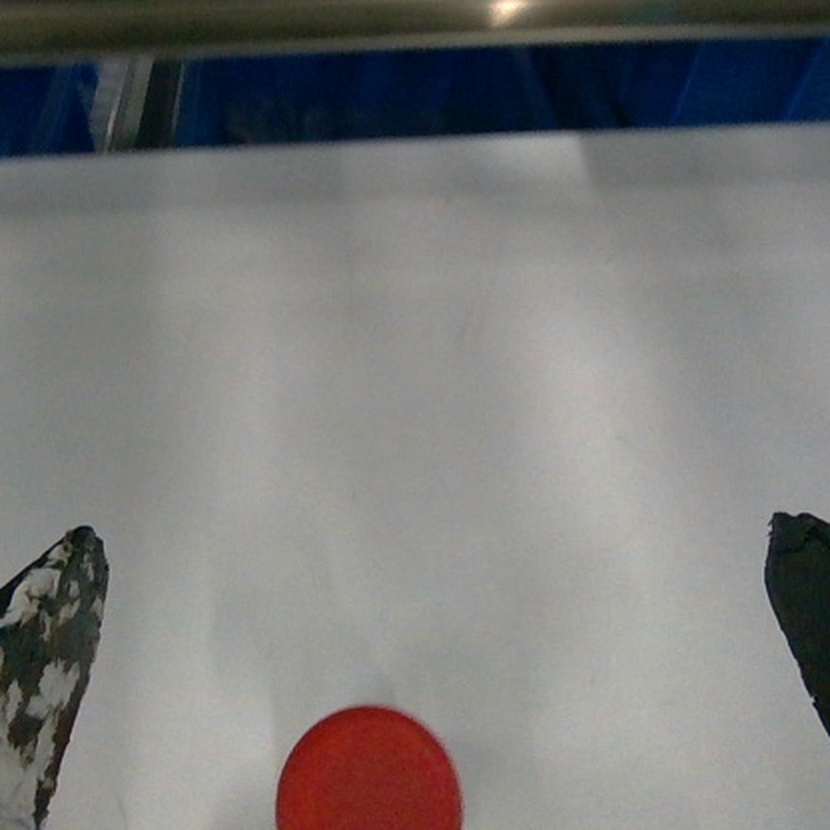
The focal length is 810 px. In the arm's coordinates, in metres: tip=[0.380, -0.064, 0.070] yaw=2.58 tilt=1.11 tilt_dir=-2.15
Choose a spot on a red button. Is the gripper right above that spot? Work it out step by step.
Red button: pixel (368, 769)
Going straight down, the gripper lands at: (404, 746)
Error right in the image ≈ -0.011 m
Error up in the image ≈ -0.015 m
Image right, in the arm's axes = (cos(yaw), sin(yaw)) = (cos(2.58), sin(2.58)) = (-0.846, 0.533)
Image up, in the arm's axes = (-sin(yaw), cos(yaw)) = (-0.533, -0.846)
Move = error right × image right + error up × image up = -0.011 × (-0.846, 0.533) + (-0.015) × (-0.533, -0.846) = (0.017, 0.007) m
New position = tip + move = (0.380, -0.064) + (0.017, 0.007) = (0.397, -0.057) m
Length of the move = √(0.017² + 0.007²) = 0.018 m
Lined up (within 0.02 m)? 0.018 < 0.02, so yes
